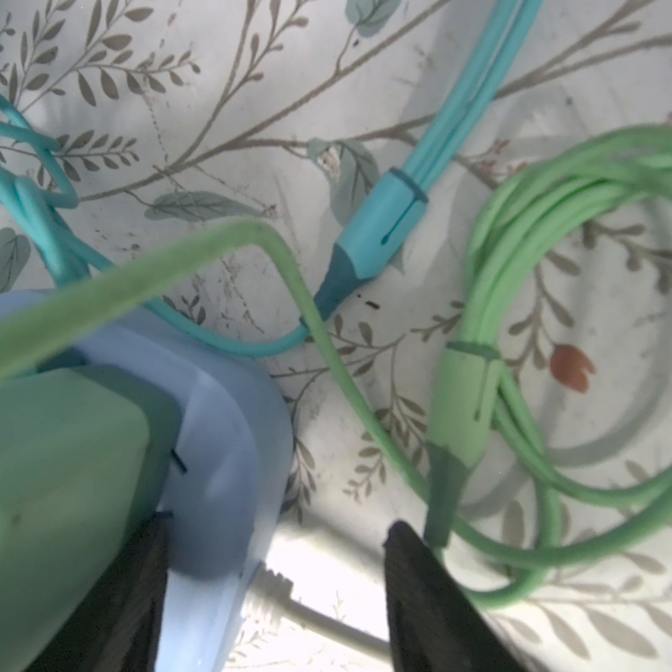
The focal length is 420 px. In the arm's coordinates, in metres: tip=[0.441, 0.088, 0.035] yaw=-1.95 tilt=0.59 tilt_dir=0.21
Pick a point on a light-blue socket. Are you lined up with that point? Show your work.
Light-blue socket: pixel (224, 458)
Going straight down, the gripper lands at: (289, 520)
Offset right in the picture: about -0.008 m
Offset up in the picture: about 0.020 m
Picture right, in the arm's axes = (cos(yaw), sin(yaw)) = (cos(-1.95), sin(-1.95)) = (-0.370, -0.929)
Picture up, in the arm's axes = (-sin(yaw), cos(yaw)) = (0.929, -0.370)
Move = offset right * picture right + offset up * picture up = -0.008 * (-0.370, -0.929) + 0.020 * (0.929, -0.370) = (0.022, 0.000) m
New position = tip + move = (0.441, 0.088) + (0.022, 0.000) = (0.463, 0.088) m
Distance to move = sqrt(0.022^2 + 0.000^2) = 0.022 m
Lined up (within 0.02 m)? 0.022 >= 0.02, so no
